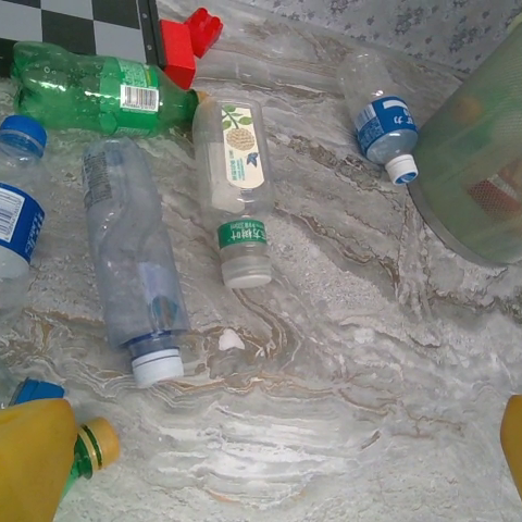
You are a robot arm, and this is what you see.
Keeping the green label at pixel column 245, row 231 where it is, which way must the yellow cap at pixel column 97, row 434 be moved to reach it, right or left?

Right

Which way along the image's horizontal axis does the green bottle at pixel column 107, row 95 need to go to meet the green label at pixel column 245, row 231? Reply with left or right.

Right

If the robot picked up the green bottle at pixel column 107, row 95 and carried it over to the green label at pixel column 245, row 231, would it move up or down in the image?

Down

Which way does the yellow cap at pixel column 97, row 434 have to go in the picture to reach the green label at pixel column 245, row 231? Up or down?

Up

